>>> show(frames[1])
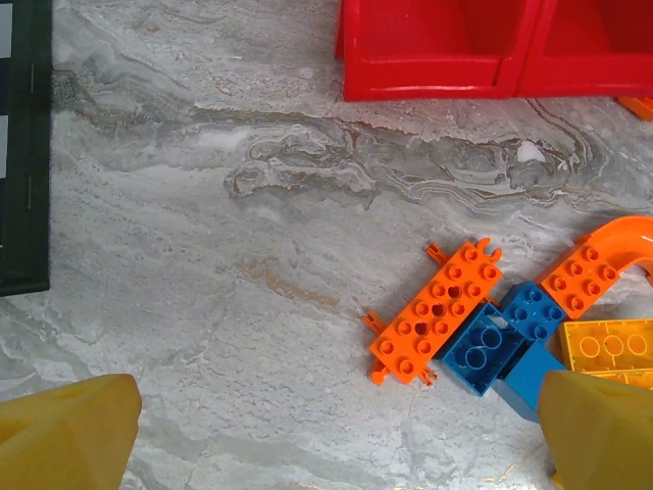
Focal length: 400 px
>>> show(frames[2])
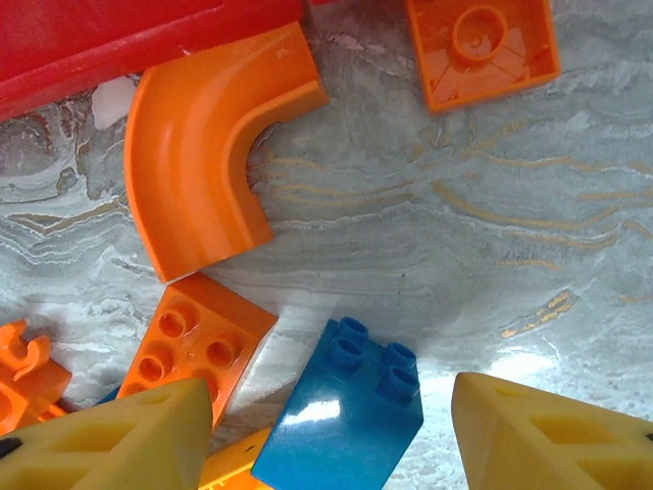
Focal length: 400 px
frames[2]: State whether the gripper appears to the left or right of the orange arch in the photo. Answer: Right
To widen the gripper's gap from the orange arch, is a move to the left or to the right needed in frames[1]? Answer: Left
